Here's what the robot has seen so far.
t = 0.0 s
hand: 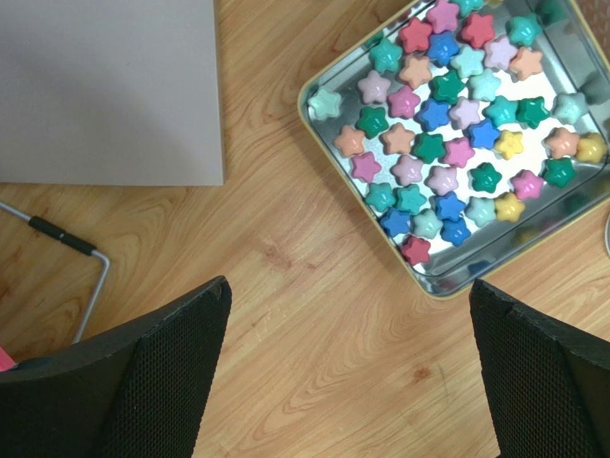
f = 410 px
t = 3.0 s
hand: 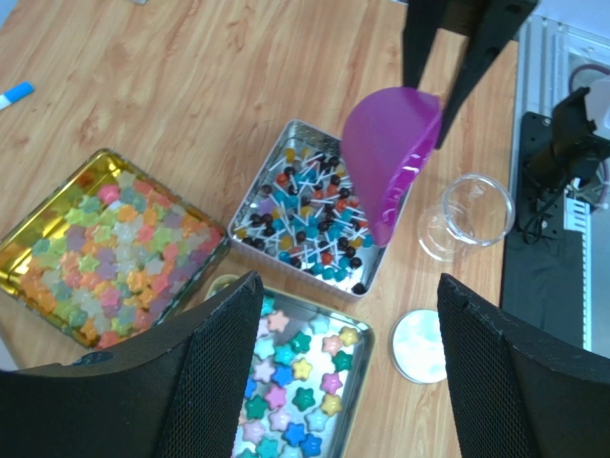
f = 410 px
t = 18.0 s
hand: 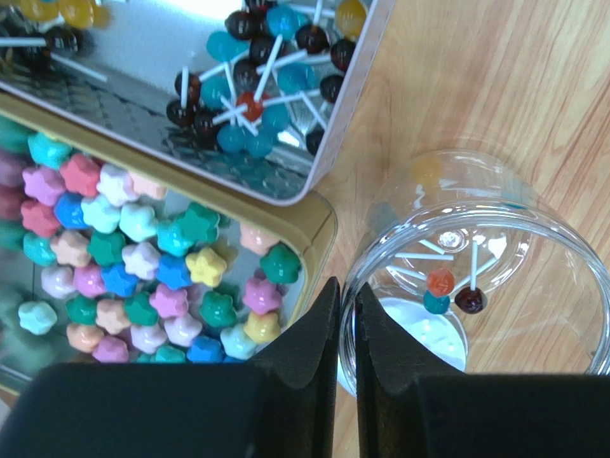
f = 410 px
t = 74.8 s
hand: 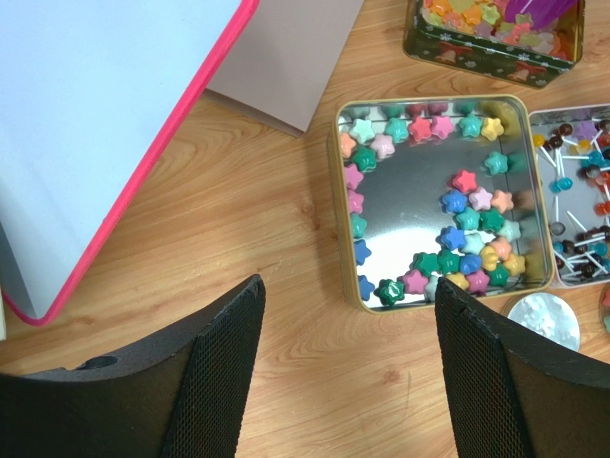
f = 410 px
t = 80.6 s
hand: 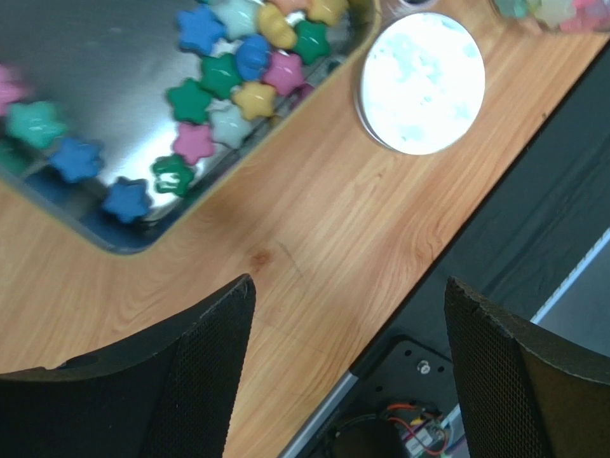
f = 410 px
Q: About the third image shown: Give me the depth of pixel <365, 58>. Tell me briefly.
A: It's 16.9 cm away.
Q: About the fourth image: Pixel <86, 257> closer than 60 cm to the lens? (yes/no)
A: Yes
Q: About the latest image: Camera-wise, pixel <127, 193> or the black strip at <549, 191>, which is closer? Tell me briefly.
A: Pixel <127, 193> is in front.
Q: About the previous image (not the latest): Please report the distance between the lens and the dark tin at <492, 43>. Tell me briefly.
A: That's 37.4 cm.
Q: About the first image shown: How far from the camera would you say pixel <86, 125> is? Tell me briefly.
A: Pixel <86, 125> sits about 33.3 cm away.
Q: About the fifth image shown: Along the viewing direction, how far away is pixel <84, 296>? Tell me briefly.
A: It's about 27.8 cm away.
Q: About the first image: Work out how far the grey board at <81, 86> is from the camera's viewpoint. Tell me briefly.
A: It's roughly 32.7 cm from the lens.
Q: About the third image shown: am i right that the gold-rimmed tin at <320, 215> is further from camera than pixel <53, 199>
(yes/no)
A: No
